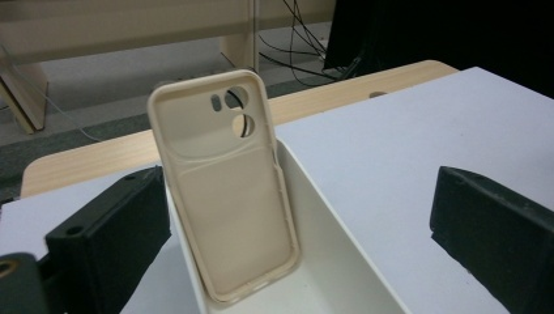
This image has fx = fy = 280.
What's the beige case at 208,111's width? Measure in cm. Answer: 8.3 centimetres.
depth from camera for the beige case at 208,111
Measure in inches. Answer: 8.0 inches.
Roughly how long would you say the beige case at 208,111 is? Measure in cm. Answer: 17.2 centimetres.
